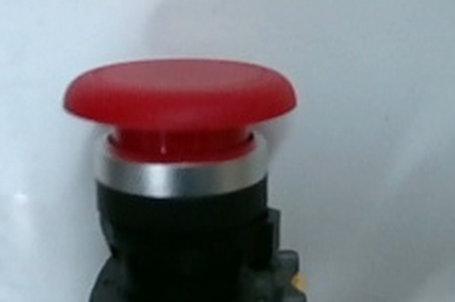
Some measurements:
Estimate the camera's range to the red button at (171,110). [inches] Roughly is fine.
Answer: 5 inches or so.
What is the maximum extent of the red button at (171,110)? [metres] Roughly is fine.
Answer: Approximately 0.04 metres.
